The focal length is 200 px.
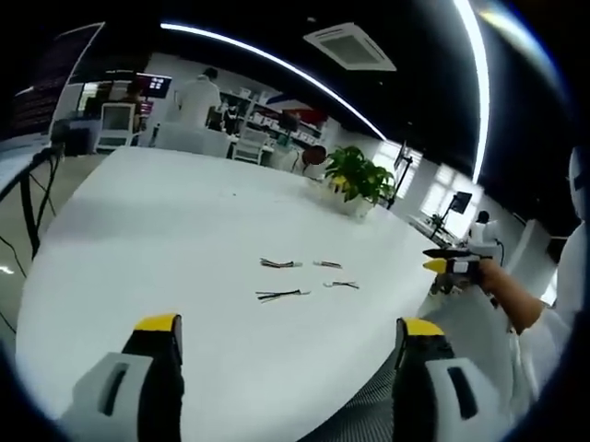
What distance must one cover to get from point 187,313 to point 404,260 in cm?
74.5

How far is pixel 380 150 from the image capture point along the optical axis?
16.768ft

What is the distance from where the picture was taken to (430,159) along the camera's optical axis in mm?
4094

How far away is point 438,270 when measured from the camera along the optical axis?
0.307 meters

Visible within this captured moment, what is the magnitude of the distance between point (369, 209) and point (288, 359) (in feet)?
2.672

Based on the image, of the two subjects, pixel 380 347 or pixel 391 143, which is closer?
pixel 380 347

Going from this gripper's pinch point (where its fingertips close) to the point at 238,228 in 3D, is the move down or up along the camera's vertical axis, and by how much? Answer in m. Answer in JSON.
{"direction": "up", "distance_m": 0.048}

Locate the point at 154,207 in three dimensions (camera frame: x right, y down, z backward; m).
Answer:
(-0.307, -0.045, -0.350)

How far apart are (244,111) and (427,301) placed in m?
5.782

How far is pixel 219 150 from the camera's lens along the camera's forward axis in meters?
1.039

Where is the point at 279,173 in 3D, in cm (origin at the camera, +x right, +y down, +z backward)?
(-8.8, -35.6, -124.5)

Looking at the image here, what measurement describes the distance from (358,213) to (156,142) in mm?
1143

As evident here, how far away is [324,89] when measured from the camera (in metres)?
3.545

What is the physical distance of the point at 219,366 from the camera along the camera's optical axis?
0.154 m

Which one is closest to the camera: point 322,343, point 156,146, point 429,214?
point 322,343

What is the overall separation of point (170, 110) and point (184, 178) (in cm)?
231.3

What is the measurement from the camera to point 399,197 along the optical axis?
4753 millimetres

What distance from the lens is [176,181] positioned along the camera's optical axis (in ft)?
1.695

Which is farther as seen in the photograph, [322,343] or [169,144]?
[169,144]

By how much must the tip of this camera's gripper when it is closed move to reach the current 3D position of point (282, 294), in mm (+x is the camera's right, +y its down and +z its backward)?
(-14, 55, -172)

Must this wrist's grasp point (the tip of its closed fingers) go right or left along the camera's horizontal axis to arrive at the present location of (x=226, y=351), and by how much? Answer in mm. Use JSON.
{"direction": "left", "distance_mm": 71}

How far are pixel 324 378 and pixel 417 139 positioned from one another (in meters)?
5.478

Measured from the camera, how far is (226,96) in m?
4.180

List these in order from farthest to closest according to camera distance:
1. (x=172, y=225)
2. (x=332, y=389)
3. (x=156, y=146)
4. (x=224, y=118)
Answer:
(x=224, y=118)
(x=156, y=146)
(x=172, y=225)
(x=332, y=389)

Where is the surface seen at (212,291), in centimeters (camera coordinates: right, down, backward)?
(-11.2, 8.8, -24.5)

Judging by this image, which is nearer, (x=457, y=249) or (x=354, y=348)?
(x=354, y=348)

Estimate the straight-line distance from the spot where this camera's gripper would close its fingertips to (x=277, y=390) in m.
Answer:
0.125
